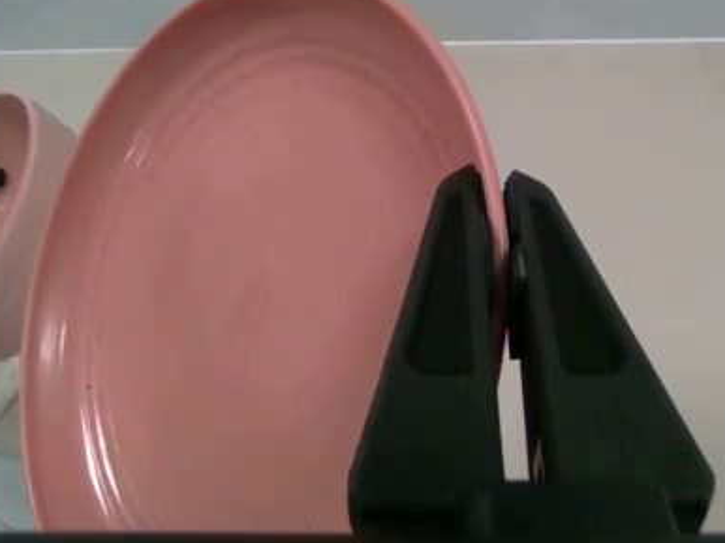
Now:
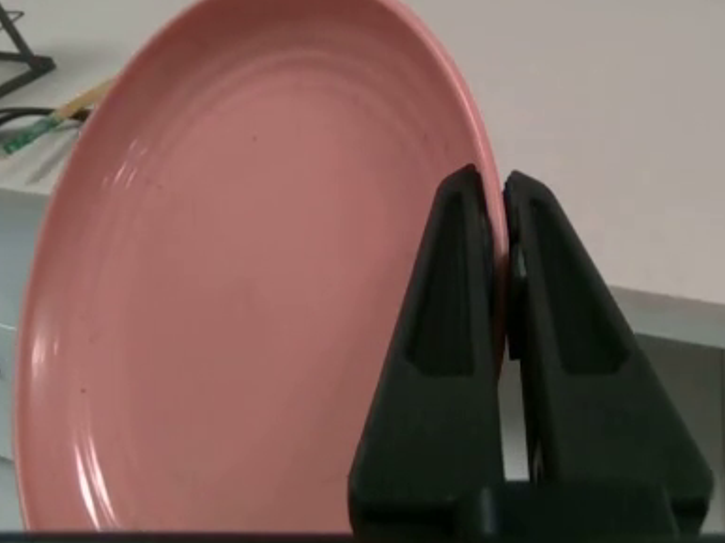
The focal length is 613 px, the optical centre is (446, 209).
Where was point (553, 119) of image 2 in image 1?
hidden
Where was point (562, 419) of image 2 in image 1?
on the gripper
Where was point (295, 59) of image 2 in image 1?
moved
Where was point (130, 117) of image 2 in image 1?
moved
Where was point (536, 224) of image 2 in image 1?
on the gripper
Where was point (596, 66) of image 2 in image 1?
hidden
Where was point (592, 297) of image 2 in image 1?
on the gripper
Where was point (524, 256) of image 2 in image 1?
on the gripper
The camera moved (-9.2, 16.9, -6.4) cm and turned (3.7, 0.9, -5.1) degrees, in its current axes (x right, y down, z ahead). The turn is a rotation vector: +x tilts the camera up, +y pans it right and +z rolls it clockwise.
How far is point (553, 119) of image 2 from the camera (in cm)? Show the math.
Same point in image 1: hidden, so can't triangulate
Depth by eye ≈ 49.5 cm
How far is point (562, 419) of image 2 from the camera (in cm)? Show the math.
Same point in image 1: it moves with the camera, so can't triangulate
Depth by eye ≈ 7.3 cm
